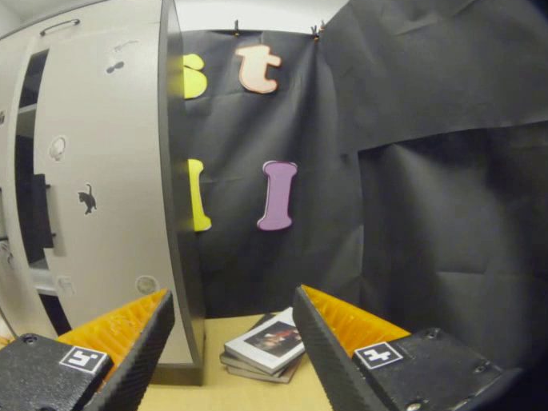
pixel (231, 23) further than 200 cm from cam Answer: Nope
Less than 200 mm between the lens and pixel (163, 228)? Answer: Nope
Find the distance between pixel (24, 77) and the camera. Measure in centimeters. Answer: 30.8 cm
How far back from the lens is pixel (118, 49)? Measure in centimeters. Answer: 34.3 cm
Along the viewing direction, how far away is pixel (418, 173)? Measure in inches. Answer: 25.4 in
